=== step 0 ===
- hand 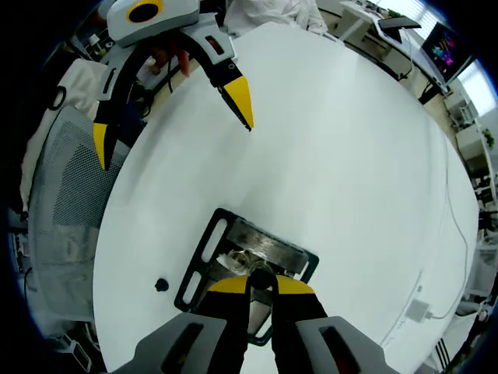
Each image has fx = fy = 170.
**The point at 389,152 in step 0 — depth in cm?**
The point at 389,152 in step 0 sits 20.6 cm from the camera.

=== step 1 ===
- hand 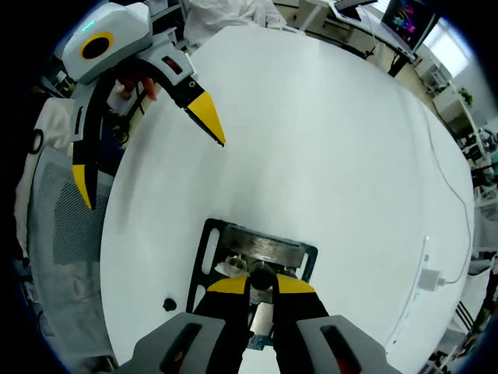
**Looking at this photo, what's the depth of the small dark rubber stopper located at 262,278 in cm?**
Relative to the camera, the small dark rubber stopper located at 262,278 sits at a depth of 11.6 cm.

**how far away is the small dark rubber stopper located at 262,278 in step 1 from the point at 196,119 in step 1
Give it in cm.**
Straight-line distance, the point at 196,119 in step 1 to the small dark rubber stopper located at 262,278 in step 1: 13.6 cm.

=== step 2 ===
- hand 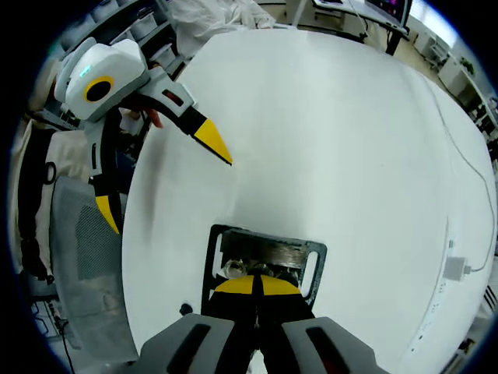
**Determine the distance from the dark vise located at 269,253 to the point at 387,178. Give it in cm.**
A string stretched from the dark vise located at 269,253 to the point at 387,178 would measure 18.4 cm.

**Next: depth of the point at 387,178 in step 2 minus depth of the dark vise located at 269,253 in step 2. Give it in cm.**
The depth gap between the dark vise located at 269,253 in step 2 and the farther point at 387,178 in step 2 is 3.4 cm.

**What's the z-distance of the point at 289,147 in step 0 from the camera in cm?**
The picture puts the point at 289,147 in step 0 at a depth of 20.1 cm.

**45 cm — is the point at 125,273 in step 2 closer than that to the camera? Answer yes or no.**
yes

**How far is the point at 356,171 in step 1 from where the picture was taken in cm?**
The distance between the lens and the point at 356,171 in step 1 is 20.4 cm.

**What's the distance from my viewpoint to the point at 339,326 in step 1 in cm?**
The distance from the camera to the point at 339,326 in step 1 comes out to 4.5 cm.

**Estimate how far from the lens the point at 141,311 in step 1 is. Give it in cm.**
Along the camera's viewing axis, the point at 141,311 in step 1 is 15.9 cm out.

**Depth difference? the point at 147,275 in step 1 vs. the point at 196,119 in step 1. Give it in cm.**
The difference in camera distance, the point at 147,275 in step 1 minus the point at 196,119 in step 1, is 5.5 cm.

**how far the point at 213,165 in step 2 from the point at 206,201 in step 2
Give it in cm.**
The vector from the point at 213,165 in step 2 to the point at 206,201 in step 2 has a length of 4.7 cm.

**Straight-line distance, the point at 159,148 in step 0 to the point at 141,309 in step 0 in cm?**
The vector from the point at 159,148 in step 0 to the point at 141,309 in step 0 has a length of 25.1 cm.

